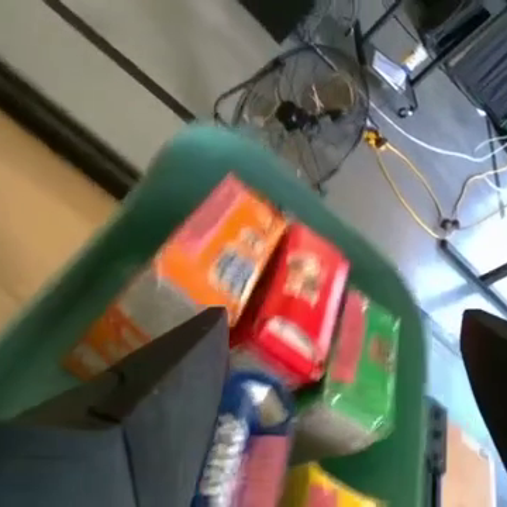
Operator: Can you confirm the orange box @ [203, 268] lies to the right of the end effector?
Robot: No.
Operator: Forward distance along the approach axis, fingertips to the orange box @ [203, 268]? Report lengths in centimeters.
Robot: 7.2 cm.
